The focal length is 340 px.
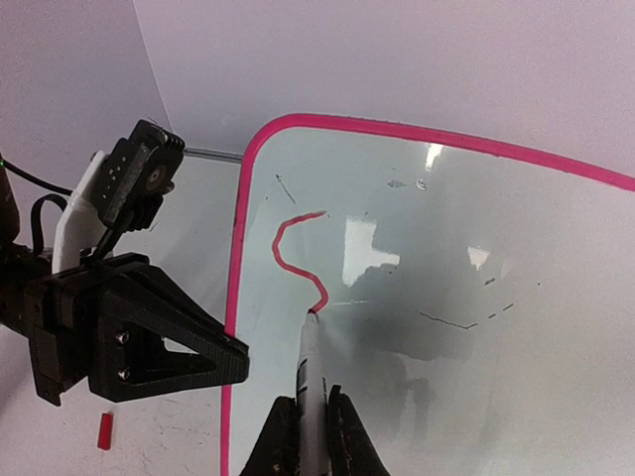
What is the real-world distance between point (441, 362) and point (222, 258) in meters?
0.355

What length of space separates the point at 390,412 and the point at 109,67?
67.6 centimetres

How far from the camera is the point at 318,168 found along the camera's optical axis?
5.51 inches

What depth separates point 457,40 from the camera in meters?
0.353

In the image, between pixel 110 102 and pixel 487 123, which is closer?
pixel 487 123

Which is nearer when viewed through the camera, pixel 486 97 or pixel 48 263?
pixel 48 263

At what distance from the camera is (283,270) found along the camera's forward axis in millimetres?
148

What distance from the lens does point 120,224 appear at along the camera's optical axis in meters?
0.152

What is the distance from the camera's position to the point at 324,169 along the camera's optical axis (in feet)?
0.457

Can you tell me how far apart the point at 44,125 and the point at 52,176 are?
89 millimetres

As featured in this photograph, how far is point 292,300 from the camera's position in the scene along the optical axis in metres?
0.150

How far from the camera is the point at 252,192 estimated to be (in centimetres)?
14.6

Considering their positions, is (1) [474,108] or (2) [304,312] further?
(1) [474,108]

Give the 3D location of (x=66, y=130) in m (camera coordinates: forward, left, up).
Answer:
(0.467, 0.421, 0.188)

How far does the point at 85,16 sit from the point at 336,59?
1.460 feet

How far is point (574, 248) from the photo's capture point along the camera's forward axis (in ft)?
0.357

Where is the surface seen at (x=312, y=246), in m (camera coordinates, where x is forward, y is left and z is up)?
(0.144, -0.001, -0.003)

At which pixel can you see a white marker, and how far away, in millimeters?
[310,362], 110 millimeters
